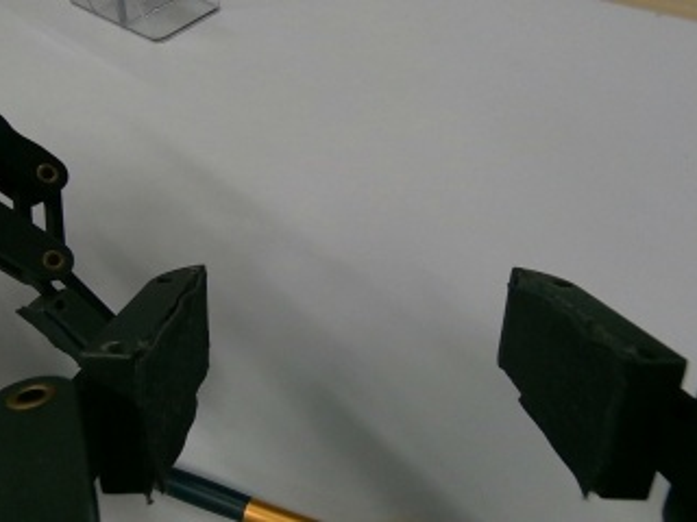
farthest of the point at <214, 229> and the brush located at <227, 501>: The point at <214, 229>
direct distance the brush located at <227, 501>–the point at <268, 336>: 5.9 centimeters
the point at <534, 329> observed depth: 9.0 centimeters
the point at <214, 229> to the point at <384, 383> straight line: 10.2 centimeters
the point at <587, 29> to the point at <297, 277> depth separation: 10.4 centimeters
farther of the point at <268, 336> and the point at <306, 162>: The point at <306, 162>
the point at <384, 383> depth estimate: 16.5 centimeters
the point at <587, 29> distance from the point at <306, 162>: 19.8 centimeters
